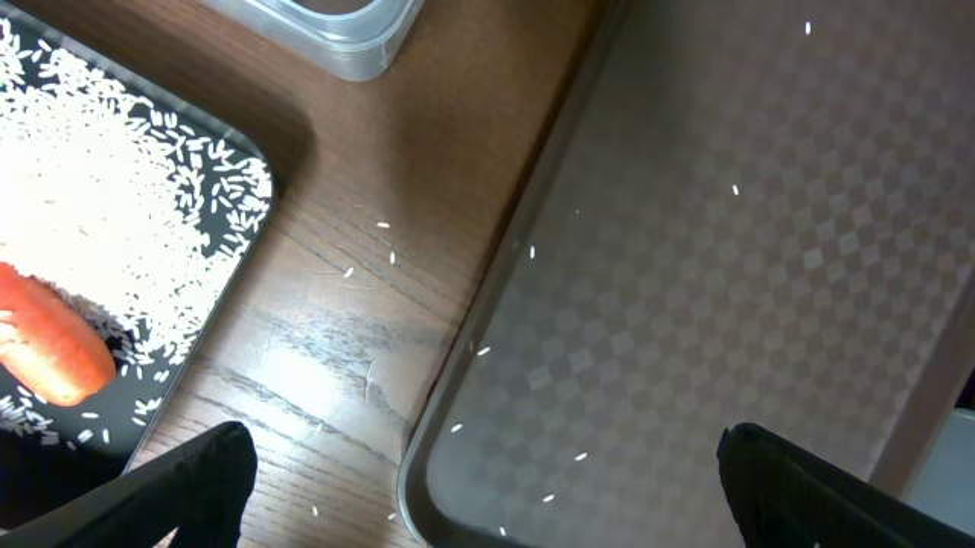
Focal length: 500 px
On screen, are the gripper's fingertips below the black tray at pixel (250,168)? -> Yes.
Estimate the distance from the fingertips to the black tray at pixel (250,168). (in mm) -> 188mm.
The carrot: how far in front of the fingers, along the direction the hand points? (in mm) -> 100mm.
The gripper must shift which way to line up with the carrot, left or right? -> Left.
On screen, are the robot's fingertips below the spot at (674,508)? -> No.
